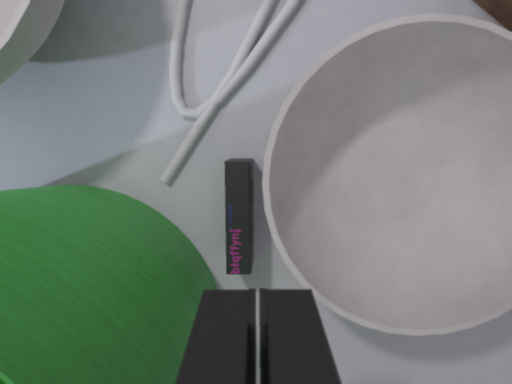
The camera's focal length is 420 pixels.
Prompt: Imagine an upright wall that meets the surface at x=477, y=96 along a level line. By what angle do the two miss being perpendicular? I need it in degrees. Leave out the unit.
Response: 50

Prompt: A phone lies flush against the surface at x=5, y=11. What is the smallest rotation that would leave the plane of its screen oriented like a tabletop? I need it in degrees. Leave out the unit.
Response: 1

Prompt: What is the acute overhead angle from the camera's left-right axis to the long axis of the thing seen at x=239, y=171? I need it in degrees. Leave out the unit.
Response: 90

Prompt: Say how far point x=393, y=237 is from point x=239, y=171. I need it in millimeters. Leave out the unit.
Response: 99

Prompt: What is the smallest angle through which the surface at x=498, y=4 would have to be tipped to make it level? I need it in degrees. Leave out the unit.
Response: 90

